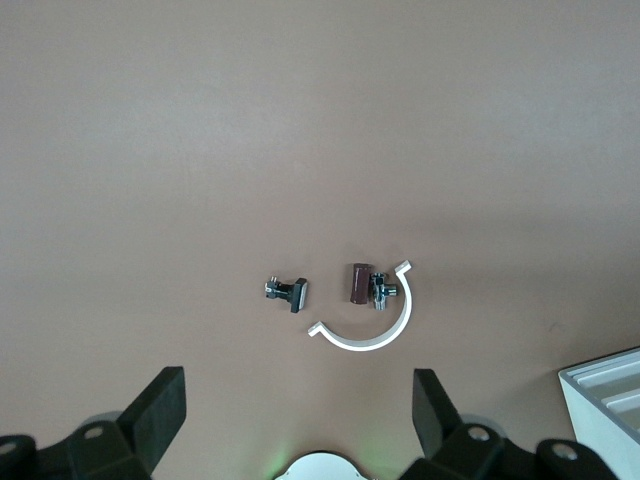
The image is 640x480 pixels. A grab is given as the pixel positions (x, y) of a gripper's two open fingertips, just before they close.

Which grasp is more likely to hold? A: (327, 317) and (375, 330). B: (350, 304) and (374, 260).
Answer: B

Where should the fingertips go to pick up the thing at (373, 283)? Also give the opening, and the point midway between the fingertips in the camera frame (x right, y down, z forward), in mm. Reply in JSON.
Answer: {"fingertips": [[370, 259], [373, 311]], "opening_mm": 87, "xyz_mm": [78, 67, 624]}

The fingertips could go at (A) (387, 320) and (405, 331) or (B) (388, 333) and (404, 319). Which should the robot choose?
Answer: A

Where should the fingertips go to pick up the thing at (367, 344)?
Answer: [[380, 325], [380, 349]]

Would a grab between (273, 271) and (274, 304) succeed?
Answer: Yes

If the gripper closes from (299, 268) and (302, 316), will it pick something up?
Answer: Yes

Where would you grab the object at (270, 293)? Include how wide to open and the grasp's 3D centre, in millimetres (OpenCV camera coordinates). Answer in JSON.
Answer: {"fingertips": [[284, 310], [303, 270]], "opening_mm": 76, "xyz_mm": [-47, 75, 629]}

